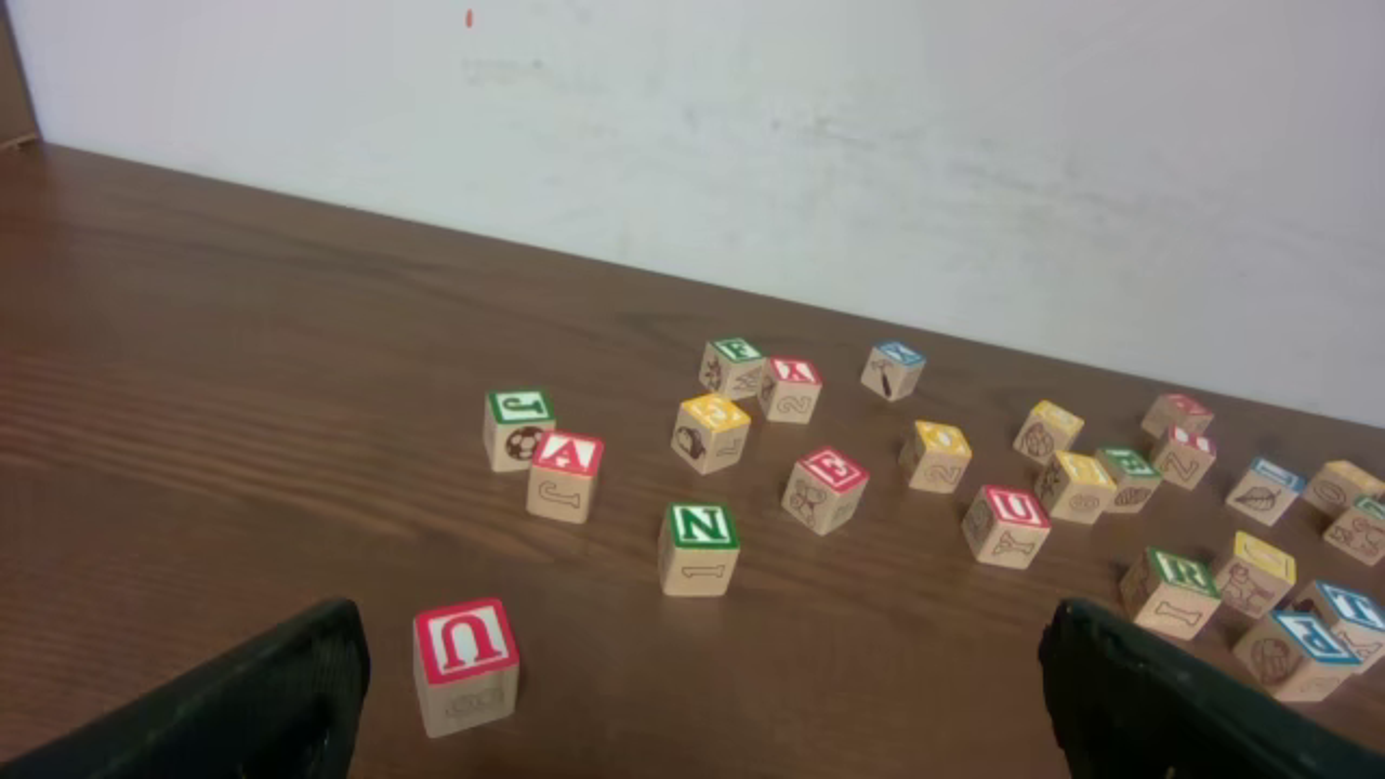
To reach the cube at (464, 641), the yellow block at (715, 410) would have to move horizontally in the image, toward the left.
Vertical direction in the photo, the yellow block at (715, 410) to the cube at (464, 641): down.
the depth move for the yellow block at (715, 410) to reach the cube at (464, 641), relative to the camera, is closer
